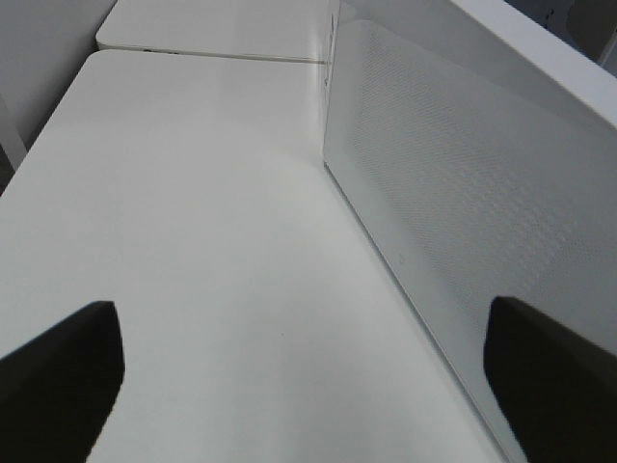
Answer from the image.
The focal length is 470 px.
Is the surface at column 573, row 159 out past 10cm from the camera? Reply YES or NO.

YES

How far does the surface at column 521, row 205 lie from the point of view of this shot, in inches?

Around 10.1in.

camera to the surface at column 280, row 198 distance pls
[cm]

Depth: 48.7cm.

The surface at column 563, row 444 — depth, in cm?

Roughly 9.1cm from the viewpoint.

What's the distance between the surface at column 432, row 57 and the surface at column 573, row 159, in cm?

It comes to 11.9cm.

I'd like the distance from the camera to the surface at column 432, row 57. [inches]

That's 11.9in.

